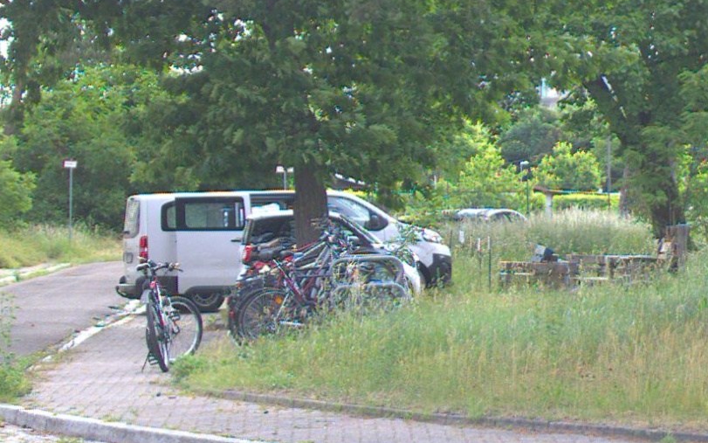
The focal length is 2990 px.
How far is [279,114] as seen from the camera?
124ft

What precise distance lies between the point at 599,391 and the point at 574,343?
2985 millimetres

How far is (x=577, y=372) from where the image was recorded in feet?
73.5

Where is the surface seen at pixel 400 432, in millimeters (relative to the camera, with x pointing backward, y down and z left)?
(-19628, 1378, -304)

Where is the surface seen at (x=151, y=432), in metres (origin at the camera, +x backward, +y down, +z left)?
(-20.31, 1.41, 1.37)

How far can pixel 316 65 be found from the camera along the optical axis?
36535 millimetres

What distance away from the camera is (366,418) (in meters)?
20.7

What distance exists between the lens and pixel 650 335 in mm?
24776

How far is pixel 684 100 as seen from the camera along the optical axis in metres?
60.2

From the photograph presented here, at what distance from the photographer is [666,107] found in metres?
60.2

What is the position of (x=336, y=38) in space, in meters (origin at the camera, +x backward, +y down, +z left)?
(-36.71, -2.23, 0.21)

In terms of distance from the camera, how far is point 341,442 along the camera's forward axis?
759 inches

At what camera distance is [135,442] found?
20522 millimetres
